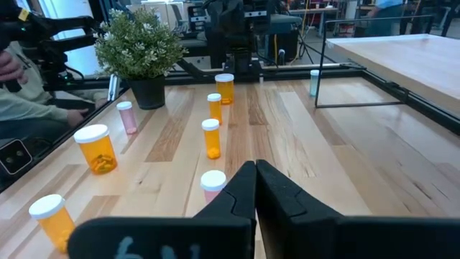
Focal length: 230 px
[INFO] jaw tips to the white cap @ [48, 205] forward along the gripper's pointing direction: 8.4 centimeters.
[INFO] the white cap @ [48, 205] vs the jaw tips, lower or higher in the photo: Lower.
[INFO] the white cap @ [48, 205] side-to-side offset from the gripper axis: Left: 18.7 centimeters.
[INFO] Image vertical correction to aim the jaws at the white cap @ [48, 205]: Down.
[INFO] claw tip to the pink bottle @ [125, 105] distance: 40.0 centimeters.
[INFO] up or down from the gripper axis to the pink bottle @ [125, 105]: Down.
